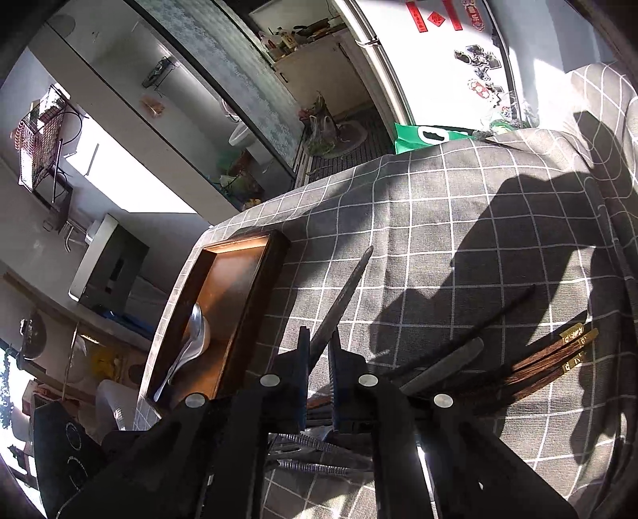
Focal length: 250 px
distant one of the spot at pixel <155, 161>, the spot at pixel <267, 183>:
The spot at pixel <267, 183>.
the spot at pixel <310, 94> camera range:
1.595m.
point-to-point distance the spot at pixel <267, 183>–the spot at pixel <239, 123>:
0.886m.
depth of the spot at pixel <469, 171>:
0.204m.
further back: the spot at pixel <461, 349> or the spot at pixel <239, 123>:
The spot at pixel <239, 123>.
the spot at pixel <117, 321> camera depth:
0.847m.
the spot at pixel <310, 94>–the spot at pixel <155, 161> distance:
1.553m.
